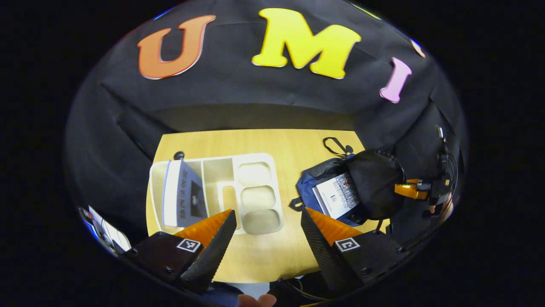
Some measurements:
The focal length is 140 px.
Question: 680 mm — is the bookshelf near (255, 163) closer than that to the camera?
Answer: yes

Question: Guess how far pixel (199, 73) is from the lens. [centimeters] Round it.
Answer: 34 cm

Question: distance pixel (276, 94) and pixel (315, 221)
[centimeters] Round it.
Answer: 51 cm

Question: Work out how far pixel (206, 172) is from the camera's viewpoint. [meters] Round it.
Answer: 0.37 m

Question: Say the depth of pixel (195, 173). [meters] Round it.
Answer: 0.34 m

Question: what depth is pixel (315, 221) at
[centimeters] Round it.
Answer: 11 cm

